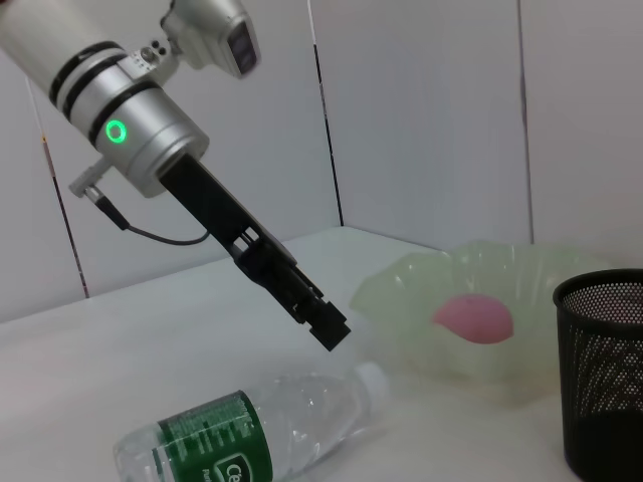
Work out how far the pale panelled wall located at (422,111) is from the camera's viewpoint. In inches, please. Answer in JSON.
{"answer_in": 29.6}
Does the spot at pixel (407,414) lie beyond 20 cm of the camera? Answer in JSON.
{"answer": true}
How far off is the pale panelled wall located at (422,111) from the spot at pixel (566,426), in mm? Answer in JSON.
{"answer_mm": 476}
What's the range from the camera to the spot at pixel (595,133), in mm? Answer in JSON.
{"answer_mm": 549}
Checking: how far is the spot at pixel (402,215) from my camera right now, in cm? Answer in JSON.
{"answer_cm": 85.1}
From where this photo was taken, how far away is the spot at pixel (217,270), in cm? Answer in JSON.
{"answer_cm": 87.2}
